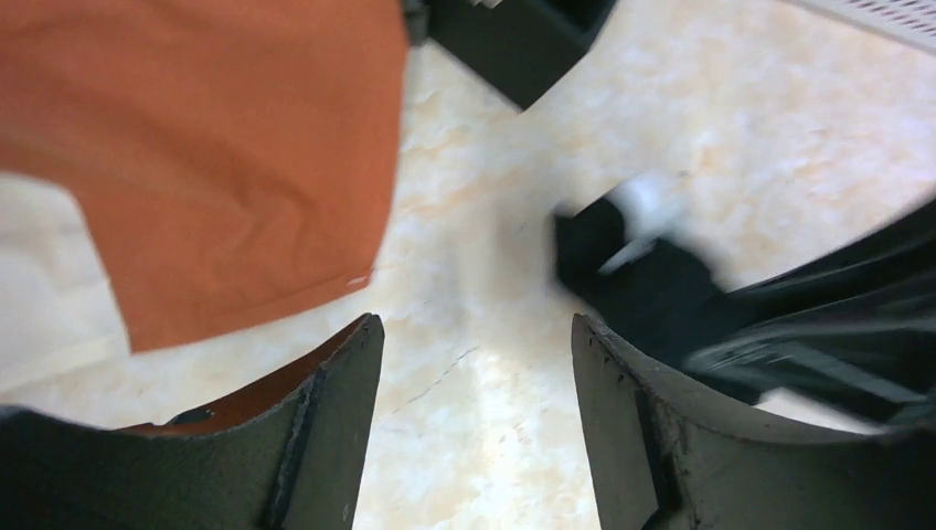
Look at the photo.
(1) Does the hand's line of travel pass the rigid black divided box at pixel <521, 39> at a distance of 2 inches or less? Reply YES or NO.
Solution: YES
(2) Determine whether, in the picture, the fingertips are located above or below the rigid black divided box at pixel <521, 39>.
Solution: below
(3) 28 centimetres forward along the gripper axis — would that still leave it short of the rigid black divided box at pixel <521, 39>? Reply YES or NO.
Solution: NO
